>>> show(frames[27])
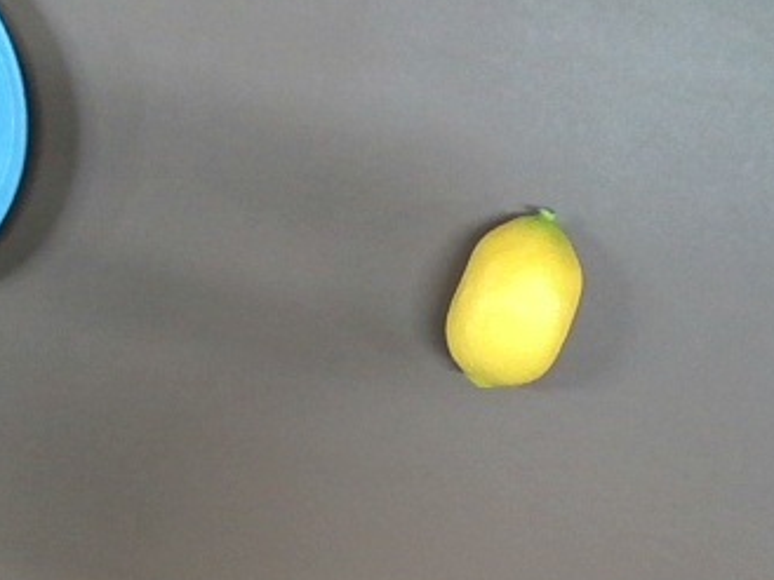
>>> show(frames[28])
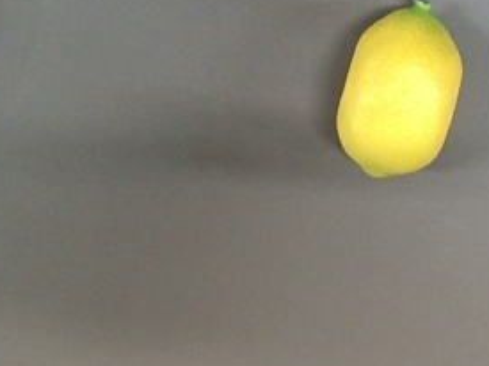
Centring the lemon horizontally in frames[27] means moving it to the left.
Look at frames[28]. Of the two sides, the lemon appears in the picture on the right.
